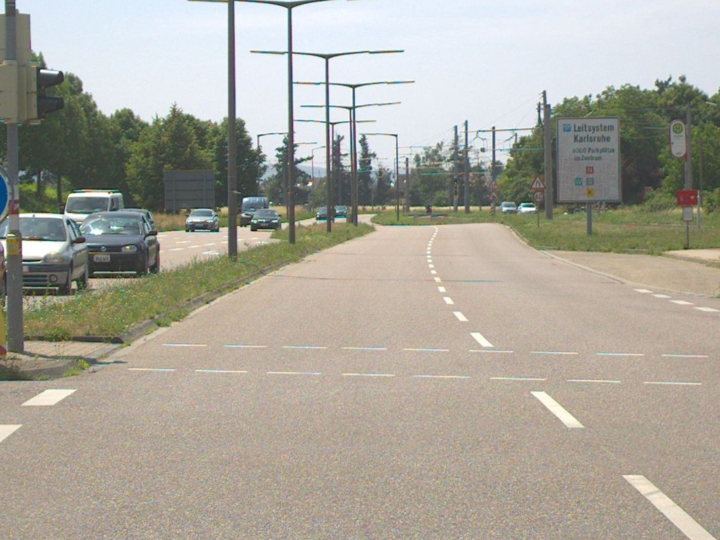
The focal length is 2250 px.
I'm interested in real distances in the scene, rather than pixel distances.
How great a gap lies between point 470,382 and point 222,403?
10.6ft

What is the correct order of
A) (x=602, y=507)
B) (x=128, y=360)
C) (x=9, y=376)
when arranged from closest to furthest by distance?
(x=602, y=507)
(x=9, y=376)
(x=128, y=360)

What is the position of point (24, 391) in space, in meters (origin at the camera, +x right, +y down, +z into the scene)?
(-2.70, 0.98, 18.18)

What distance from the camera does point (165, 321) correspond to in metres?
28.2

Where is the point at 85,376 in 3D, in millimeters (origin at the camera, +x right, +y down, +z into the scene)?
(-2442, 934, 20019)

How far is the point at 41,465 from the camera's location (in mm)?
13182

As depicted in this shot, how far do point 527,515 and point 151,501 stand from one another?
1.95m

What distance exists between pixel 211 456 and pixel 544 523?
3386mm

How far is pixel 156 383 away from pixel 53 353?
2.07 metres

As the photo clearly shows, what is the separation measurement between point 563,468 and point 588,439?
2019mm

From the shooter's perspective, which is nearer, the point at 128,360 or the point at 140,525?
the point at 140,525

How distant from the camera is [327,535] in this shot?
10.4 meters

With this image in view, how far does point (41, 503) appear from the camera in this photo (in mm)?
11491

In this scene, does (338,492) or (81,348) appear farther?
(81,348)

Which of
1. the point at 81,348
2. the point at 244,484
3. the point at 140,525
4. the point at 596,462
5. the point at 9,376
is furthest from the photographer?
the point at 81,348

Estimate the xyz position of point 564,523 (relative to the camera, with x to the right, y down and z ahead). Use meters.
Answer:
(0.99, 1.21, 10.87)

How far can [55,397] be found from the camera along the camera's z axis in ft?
57.1

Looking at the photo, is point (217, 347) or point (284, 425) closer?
point (284, 425)

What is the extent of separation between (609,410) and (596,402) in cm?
78

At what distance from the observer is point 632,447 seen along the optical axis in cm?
1433

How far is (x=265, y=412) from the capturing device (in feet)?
54.0

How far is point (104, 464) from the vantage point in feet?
43.4

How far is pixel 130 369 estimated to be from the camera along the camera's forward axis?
68.3ft
